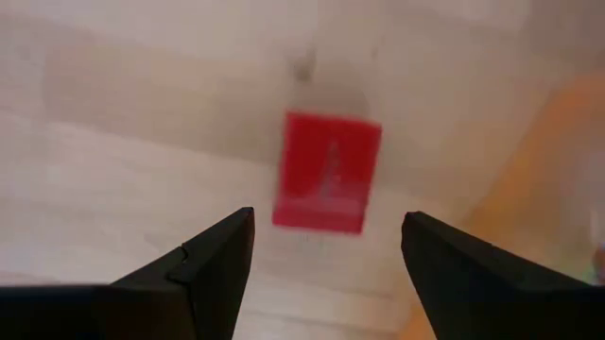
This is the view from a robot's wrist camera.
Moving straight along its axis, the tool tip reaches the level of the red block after 1.4 in.
